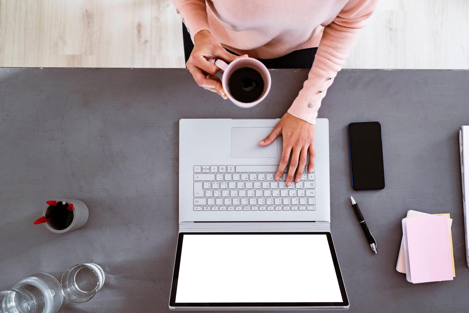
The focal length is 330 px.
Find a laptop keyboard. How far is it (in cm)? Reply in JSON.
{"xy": [251, 189], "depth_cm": 75.7}
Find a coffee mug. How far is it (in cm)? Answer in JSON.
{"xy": [245, 81], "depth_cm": 63.5}
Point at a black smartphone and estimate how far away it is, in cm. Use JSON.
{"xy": [366, 156], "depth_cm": 77.2}
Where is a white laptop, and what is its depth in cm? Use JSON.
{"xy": [252, 223], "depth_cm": 74.9}
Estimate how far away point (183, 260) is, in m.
0.665
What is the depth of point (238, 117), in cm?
78.3
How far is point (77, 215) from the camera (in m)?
0.705
